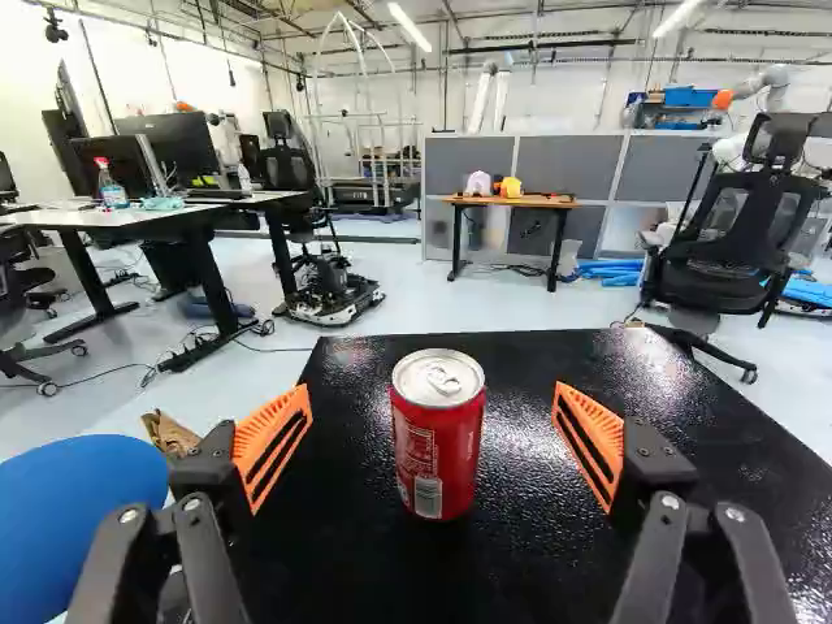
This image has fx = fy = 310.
Does the red can stretch wider than 11 centimetres?
No.
What depth does the camera see the red can at, in centimeters? No need to be exact.
18
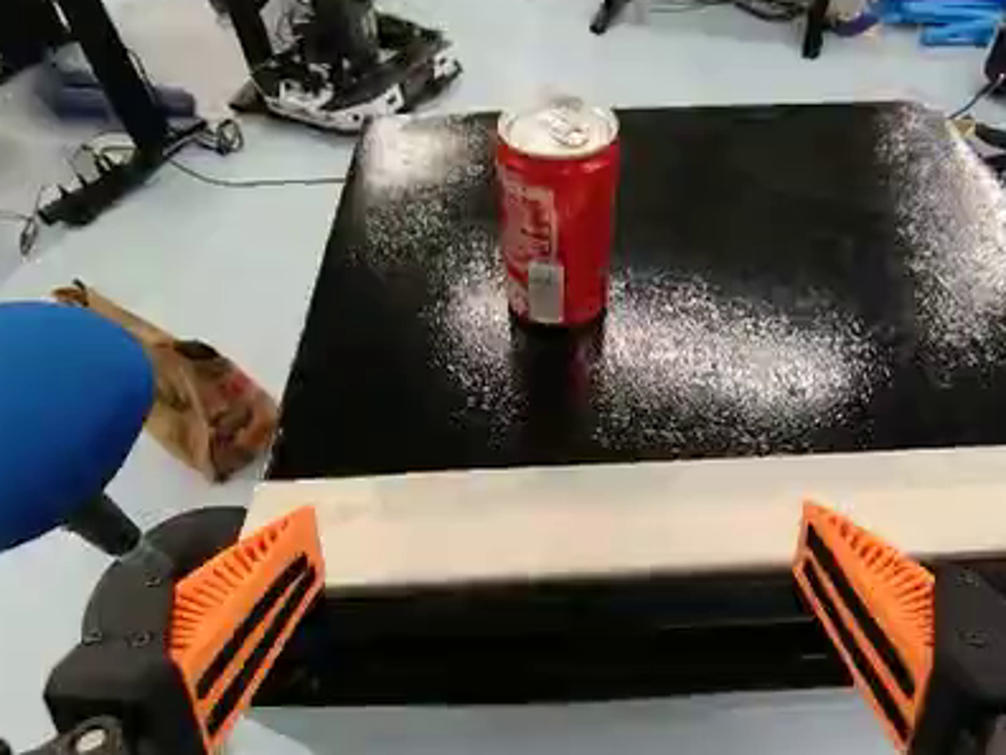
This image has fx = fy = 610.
Does the red soda can stretch wider than 3 centimetres?
Yes.
What depth does the camera see the red soda can at, in centimeters? No need to be exact.
28
